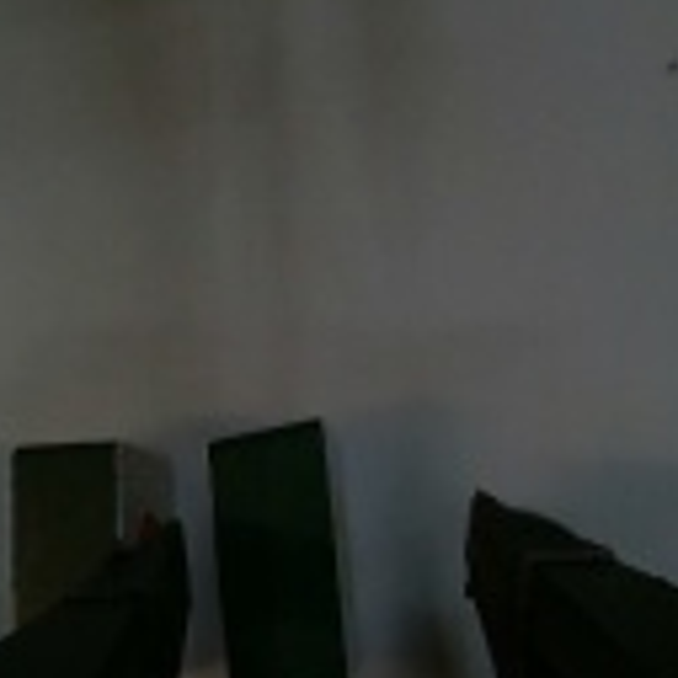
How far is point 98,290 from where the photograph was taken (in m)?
0.191

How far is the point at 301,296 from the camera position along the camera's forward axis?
7.41 inches

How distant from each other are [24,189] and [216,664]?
95 millimetres

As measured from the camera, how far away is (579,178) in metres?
0.188

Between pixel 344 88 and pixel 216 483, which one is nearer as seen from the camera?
pixel 216 483

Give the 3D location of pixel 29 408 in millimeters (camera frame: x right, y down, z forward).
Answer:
(-72, 12, 188)

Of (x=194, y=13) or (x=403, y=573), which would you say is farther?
(x=194, y=13)

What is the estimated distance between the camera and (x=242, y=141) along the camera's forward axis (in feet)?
0.638

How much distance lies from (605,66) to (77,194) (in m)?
0.121

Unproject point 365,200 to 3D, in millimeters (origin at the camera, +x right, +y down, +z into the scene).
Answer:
(6, -23, 190)

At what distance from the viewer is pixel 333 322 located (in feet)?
0.613

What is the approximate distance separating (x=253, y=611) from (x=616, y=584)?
71 mm

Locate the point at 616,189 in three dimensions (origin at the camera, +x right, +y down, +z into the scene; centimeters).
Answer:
(6.0, -2.4, 18.7)

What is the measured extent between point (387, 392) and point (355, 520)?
0.072 feet

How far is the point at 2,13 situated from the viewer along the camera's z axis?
20.3cm

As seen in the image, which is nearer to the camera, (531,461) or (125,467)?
(125,467)

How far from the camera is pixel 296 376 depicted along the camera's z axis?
0.608ft

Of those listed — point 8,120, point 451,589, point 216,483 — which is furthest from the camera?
point 8,120

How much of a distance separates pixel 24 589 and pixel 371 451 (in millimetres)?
75

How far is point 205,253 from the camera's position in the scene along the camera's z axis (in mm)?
191

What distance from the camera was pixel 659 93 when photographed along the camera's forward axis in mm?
190

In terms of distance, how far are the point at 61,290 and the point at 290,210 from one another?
2.17 inches

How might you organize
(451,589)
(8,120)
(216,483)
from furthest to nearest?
1. (8,120)
2. (451,589)
3. (216,483)
